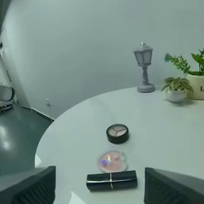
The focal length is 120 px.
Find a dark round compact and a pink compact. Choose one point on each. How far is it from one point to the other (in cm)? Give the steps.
Dark round compact: at (116, 132), depth ≈ 25.4 cm
Pink compact: at (113, 162), depth ≈ 20.5 cm
Offset across the image ≈ 4.6 cm
Depth offset = 25.4 − 20.5 = 4.9 cm
Straight-line distance = √(offset across the image² + depth offset²) = √(4.6² + 4.9²) = 6.7 cm
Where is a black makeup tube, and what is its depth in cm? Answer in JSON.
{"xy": [113, 180], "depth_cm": 15.8}
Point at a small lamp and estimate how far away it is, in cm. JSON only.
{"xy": [143, 66], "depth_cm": 44.9}
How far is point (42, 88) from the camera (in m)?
1.692
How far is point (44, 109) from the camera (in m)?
2.051
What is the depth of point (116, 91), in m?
0.548
